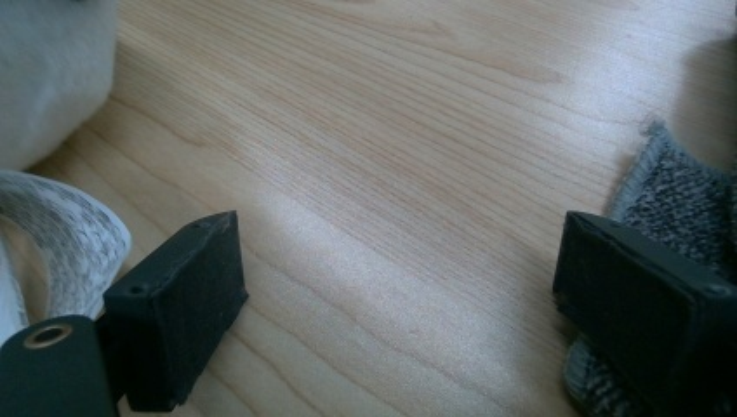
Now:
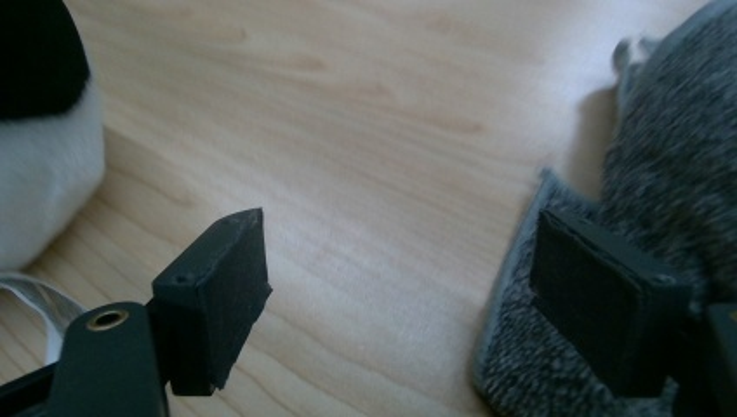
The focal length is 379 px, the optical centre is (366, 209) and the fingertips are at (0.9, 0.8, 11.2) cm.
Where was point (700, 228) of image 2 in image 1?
out of view
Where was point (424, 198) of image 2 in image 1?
[494, 154]
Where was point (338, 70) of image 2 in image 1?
[388, 3]
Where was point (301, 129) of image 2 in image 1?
[342, 66]
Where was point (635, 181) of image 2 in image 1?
out of view
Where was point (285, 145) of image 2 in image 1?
[322, 83]
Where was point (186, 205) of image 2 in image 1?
[198, 146]
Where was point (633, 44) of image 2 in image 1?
out of view
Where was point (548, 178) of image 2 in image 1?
[656, 136]
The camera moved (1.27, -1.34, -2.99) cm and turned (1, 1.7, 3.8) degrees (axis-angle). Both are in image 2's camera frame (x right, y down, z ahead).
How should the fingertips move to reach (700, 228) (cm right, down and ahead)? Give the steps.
Same point in image 1: out of view, so can't triangulate
Estimated depth ≈ 9.7 cm
Right of the camera = (x - centre x) × depth / focal length = (700 - 366) × 9.7 / 379 = 8.5 cm
Down from the camera = (y - centre y) × depth / focal length = (228 - 209) × 9.7 / 379 = 0.5 cm
Offset = (right, down, depth) - fingertips = (8.5, 0.5, 9.7) - (0.9, 0.8, 11.2) = (7.6, -0.3, -1.5) cm
Between the fingers? no
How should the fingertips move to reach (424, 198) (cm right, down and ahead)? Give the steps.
Same point in image 1: (494, 154)
Lens distortion: small
With the camera's turn undone = (494, 154) rotated by (-1, -1.7, -3.8) degrees = (478, 153)
Parallax in x = 478 - 424 = 54 px
Pixels from centre = 478 - 366 = 112 px
Depth = (focal length × move right - pixels from centre × move ahead) / parallax = (379 × 1.27 - 112 × (-2.99)) / 54 = (481.33 - (-334.88)) / 54 = 816.21 / 54 = 15.1 cm
Right of the camera = (x - centre x) × depth / focal length = (424 - 366) × 15.1 / 379 = 2.3 cm
Down from the camera = (y - centre y) × depth / focal length = (198 - 209) × 15.1 / 379 = -0.4 cm
Offset = (right, down, depth) - fingertips = (2.3, -0.4, 15.1) - (0.9, 0.8, 11.2) = (1.4, -1.2, 3.9) cm
Between the fingers? no
